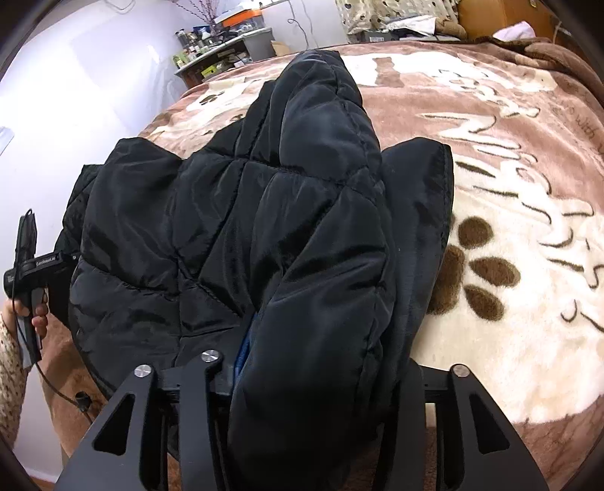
If I drew a straight line from the point at (373,171) to the point at (273,271), how long would it be?
1. 0.06 metres
2. 0.10 metres
1

The point at (373,171) nearer to the lens than the point at (216,70)?
1. Yes
2. No
1

Can you tell me which is farther away, the point at (117,312) or the point at (321,220)?
1. the point at (321,220)
2. the point at (117,312)
2

Estimate how far from the lens the point at (271,192) is.
1. 0.05 metres
2. 0.02 metres
3. 0.11 metres
3

Find the distance between the point at (185,329) and the camera.
1. 0.04 metres
2. 0.07 metres
3. 0.12 metres
3

Distance of the point at (273,271) from the lens?
1. 0.14 metres
2. 0.07 metres
3. 0.20 metres
4. 0.10 metres
4

how far between the point at (271,192) and the point at (321,220)
1. 0.03 metres
2. 0.02 metres
1

